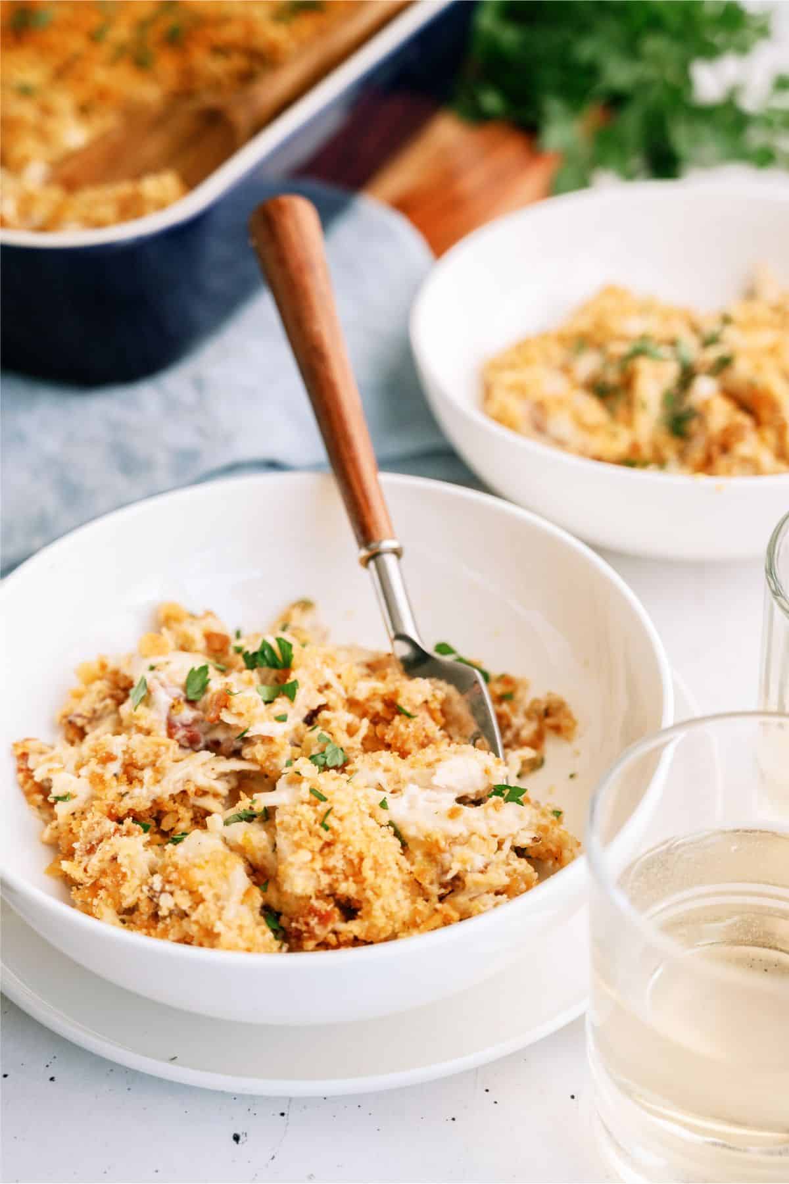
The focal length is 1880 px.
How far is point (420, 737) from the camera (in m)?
0.457
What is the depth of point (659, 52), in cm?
71.2
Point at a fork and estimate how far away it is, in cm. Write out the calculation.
Position in the image: (349, 436)
Endpoints: (269, 204), (496, 753)
Size in the image = √((496 − 269)² + (753 − 204)²) = 594 px
Physical size ≈ 16.5 cm
Depth = focal length × physical size ÷ size in the image = 1880 × 16.5 ÷ 594 = 52.2 cm
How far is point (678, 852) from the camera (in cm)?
41.1
